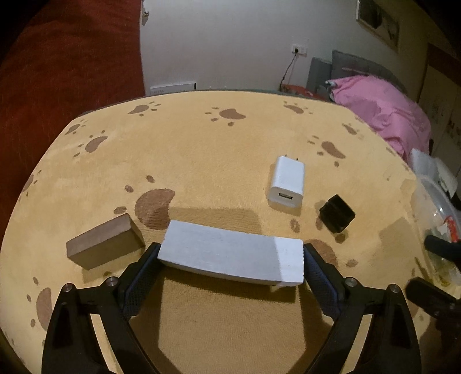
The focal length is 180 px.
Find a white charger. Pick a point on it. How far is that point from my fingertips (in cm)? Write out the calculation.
Where the fingertips would meet: at (230, 241), depth ≈ 13.1 cm
White charger: at (287, 181), depth ≈ 14.6 cm
Forward = object depth − fingertip depth = 14.6 − 13.1 = 1.5 cm
Right of the fingertips ≈ 4.8 cm
Down from the fingertips ≈ -4.6 cm
Total distance = √(forward² + right² + down²) = √(1.5² + 4.8² + (-4.6)²) = 6.8 cm
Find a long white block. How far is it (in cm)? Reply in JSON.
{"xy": [230, 259], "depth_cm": 9.8}
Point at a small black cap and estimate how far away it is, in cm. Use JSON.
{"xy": [336, 213], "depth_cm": 12.9}
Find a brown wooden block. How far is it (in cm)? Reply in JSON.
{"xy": [104, 244], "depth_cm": 9.3}
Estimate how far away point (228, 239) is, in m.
0.107
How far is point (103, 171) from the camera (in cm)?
16.6
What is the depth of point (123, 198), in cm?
14.5
